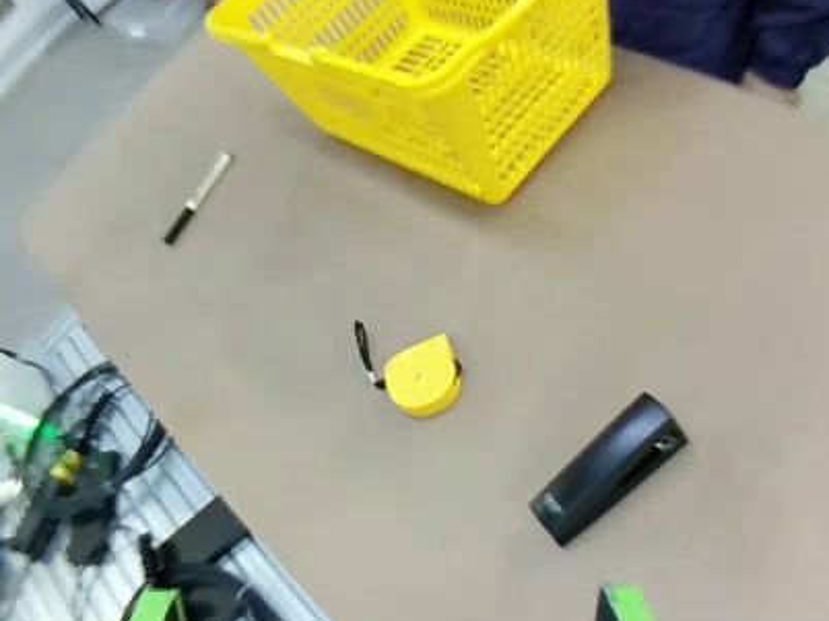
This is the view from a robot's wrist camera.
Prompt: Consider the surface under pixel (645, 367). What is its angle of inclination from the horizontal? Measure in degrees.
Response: 0 deg.

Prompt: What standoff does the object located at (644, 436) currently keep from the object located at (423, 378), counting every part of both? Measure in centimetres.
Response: 12.3 centimeters.

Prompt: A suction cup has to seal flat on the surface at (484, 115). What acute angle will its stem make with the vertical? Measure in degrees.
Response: 79 deg.

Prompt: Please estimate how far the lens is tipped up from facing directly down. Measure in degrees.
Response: 40 deg.

